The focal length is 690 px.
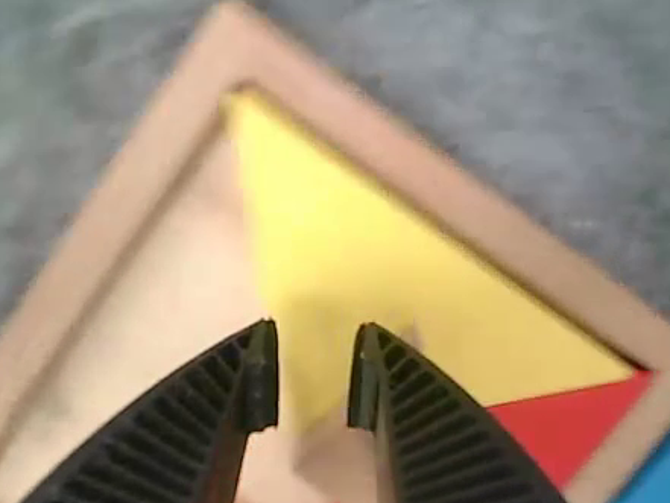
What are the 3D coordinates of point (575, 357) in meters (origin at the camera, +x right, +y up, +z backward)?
(0.049, -0.021, -0.143)

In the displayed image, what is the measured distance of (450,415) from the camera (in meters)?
0.103

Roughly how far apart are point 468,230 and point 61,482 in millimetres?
86

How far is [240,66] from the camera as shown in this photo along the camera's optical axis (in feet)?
0.418

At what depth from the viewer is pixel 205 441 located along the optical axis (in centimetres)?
9.6

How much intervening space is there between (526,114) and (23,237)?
10.5 centimetres

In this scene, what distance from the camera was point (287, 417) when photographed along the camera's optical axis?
14.5cm

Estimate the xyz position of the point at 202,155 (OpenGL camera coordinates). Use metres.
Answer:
(-0.026, 0.019, -0.135)

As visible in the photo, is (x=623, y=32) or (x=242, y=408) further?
(x=623, y=32)

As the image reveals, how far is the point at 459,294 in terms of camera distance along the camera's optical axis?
0.139 m

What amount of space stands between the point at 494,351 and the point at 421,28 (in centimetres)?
6.6

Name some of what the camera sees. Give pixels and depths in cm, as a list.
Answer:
- yellow triangle (407, 284): 13.8 cm

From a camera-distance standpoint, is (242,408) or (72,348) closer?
(242,408)

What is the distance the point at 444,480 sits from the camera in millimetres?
90

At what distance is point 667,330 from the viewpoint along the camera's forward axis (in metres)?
0.145

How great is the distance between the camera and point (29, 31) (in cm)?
13.1
